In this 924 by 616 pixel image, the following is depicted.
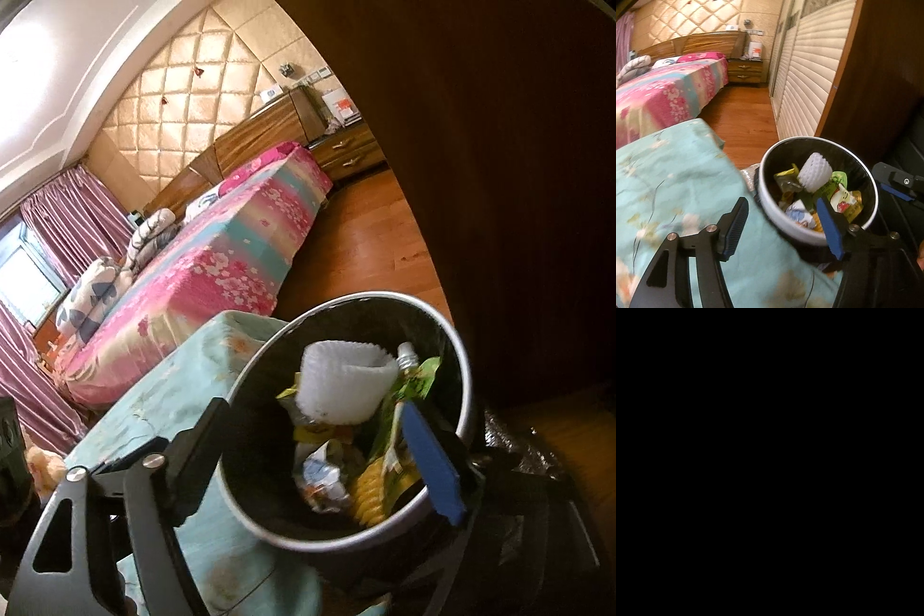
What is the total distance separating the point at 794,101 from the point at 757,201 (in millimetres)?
704

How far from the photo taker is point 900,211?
349 millimetres

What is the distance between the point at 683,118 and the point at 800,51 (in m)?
0.754

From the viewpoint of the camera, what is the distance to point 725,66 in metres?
1.612

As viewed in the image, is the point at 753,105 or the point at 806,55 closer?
the point at 806,55

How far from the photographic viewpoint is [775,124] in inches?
50.26

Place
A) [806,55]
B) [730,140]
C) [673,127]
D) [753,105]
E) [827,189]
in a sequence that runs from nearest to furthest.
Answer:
[827,189], [673,127], [806,55], [730,140], [753,105]

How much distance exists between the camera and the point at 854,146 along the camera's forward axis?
0.449 metres

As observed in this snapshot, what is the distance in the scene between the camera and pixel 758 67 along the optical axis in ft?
5.824

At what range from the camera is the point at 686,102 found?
2.425 feet

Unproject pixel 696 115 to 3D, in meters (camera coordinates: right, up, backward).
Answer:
(-0.492, 0.263, -0.894)

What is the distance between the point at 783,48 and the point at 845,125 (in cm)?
130.5

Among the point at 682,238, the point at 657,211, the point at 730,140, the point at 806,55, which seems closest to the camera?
the point at 682,238

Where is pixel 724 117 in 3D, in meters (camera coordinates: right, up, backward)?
(-0.406, 0.321, -1.255)

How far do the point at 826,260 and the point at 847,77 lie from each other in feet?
1.273

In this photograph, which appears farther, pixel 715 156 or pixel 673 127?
pixel 673 127

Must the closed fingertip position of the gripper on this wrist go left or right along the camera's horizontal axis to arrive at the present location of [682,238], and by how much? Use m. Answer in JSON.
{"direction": "left", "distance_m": 0.062}

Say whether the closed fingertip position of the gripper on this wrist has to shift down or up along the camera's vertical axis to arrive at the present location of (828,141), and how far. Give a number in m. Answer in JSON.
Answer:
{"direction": "up", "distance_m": 0.067}

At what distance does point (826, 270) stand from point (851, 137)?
402 millimetres

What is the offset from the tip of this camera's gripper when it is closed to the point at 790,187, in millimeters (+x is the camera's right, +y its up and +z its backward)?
(22, -8, -89)

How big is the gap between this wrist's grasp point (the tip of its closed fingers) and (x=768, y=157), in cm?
11.1

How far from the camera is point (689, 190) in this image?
0.193m

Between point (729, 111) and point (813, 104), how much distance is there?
1.014 metres

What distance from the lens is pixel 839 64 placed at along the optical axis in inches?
12.00

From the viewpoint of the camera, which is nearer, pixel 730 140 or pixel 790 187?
pixel 790 187

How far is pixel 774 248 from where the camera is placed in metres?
0.153

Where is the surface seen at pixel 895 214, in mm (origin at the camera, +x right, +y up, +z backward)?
(459, -216, -368)
